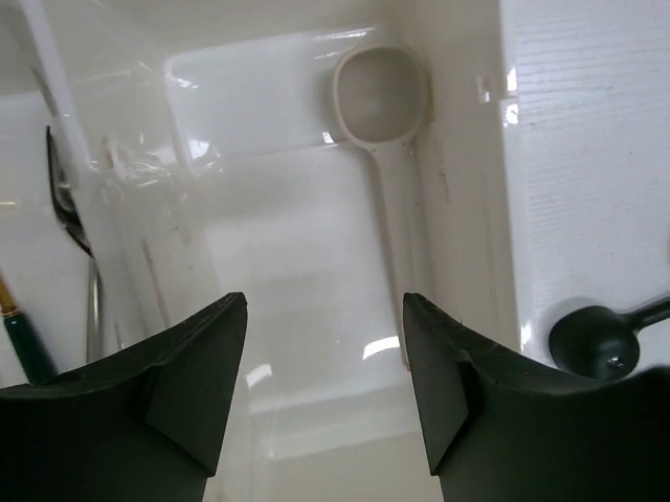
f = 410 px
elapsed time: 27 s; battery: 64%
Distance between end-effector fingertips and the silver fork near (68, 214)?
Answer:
0.154 meters
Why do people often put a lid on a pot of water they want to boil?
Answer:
A lid traps heat so the water boils faster.
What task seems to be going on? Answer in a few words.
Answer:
Sorting or picking up utensils
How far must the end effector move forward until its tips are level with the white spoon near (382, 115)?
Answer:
0.110 meters
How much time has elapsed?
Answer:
27 seconds
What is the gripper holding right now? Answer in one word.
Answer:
Nothing
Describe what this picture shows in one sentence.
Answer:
A black two-fingered gripper is over a glossy white container with a pale spoon inside, and other utensils lie on either side.
